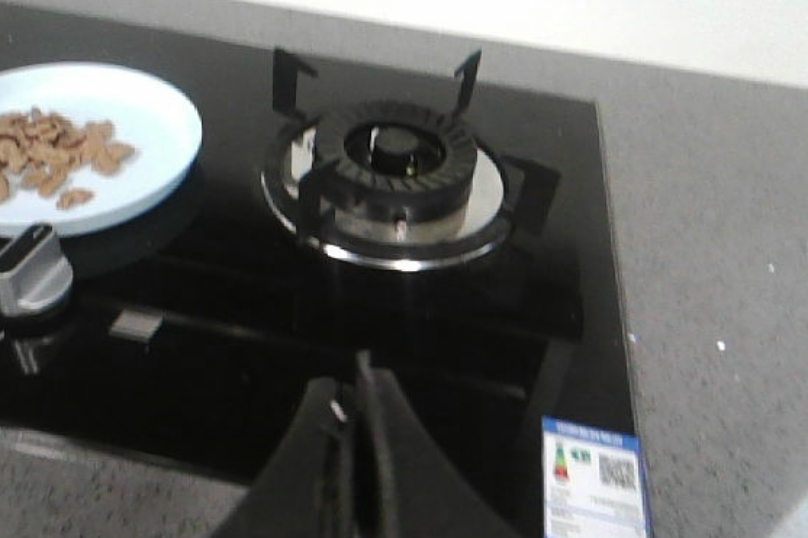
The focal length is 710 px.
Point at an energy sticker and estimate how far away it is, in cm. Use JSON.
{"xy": [598, 493], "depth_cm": 32.4}
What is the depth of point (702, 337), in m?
0.415
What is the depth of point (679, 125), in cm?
59.8
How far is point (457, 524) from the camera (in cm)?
6.8
